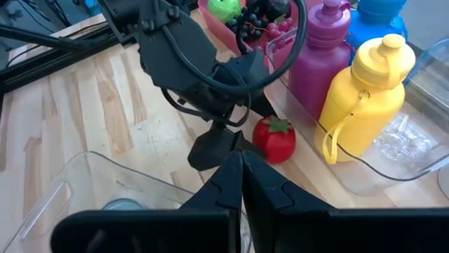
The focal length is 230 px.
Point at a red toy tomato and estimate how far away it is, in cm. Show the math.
Position in the image: (273, 132)
Edge pixels: (261, 119), (289, 157)
Apparent size = sqrt((289 - 261)^2 + (157 - 119)^2) = 47 px
True size ≈ 6.7 cm
Distance from the camera = focal length * true size / apparent size = 230 * 6.7 / 47 = 32.8 cm
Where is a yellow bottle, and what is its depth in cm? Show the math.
Position in the image: (363, 102)
Edge pixels: (336, 75), (389, 120)
Apparent size = sqrt((389 - 336)^2 + (120 - 75)^2) = 70 px
True size ≈ 7.2 cm
Distance from the camera = focal length * true size / apparent size = 230 * 7.2 / 70 = 23.7 cm
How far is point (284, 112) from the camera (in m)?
0.405
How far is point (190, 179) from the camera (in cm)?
36.9
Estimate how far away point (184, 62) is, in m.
0.196
